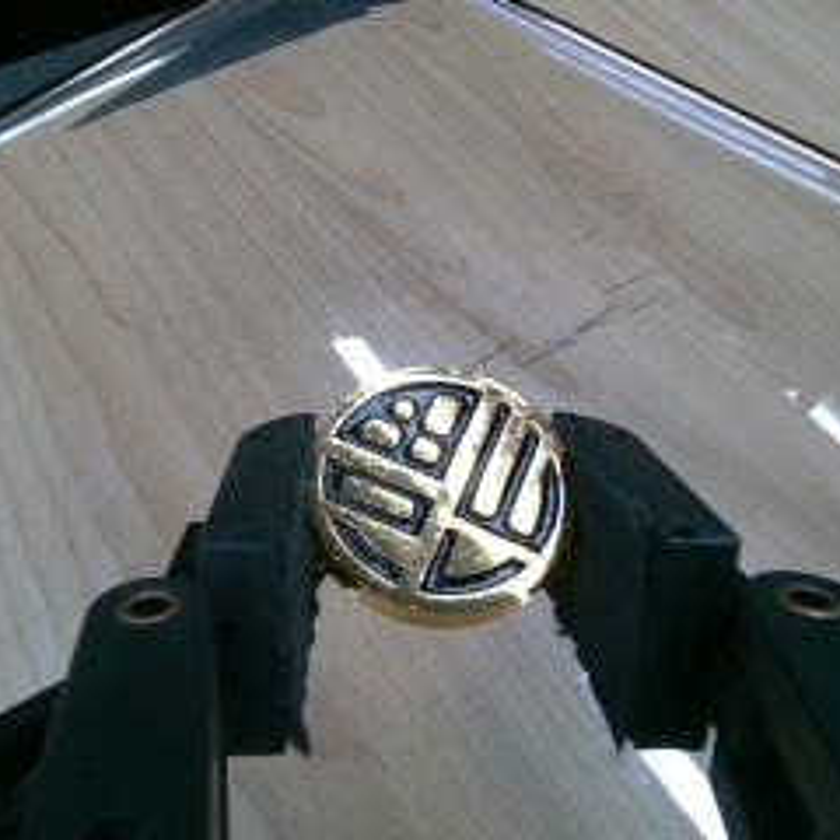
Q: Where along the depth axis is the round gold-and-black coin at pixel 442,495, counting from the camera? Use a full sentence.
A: The range from the camera to the round gold-and-black coin at pixel 442,495 is 9.1 centimetres.
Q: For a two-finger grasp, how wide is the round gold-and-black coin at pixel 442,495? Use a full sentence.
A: For the round gold-and-black coin at pixel 442,495, the width is 3.0 centimetres.
